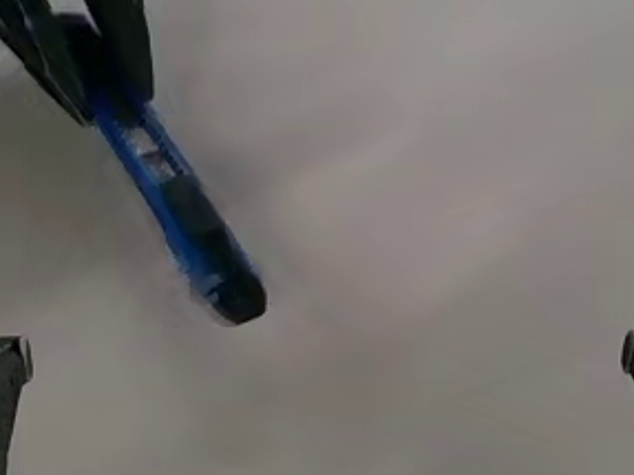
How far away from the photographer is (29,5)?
8.45 inches

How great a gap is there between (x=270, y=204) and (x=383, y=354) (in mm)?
52

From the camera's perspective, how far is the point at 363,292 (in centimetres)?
21.2

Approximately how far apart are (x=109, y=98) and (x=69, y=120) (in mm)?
20

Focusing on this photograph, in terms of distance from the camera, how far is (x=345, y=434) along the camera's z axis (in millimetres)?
188

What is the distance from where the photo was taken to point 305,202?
8.96 inches

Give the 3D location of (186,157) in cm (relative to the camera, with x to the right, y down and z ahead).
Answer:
(-3.5, -2.1, 23.4)

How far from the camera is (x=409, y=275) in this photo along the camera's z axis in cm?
21.5

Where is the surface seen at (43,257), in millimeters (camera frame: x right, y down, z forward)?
(-69, 5, 216)

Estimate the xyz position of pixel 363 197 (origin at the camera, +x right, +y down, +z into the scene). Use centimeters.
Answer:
(1.2, -1.0, 22.9)

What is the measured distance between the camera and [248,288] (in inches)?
7.55

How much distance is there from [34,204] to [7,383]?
144 millimetres

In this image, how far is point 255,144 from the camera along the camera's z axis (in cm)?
23.8

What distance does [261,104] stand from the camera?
0.810 ft

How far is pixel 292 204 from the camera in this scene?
227 mm

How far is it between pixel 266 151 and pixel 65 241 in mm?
58
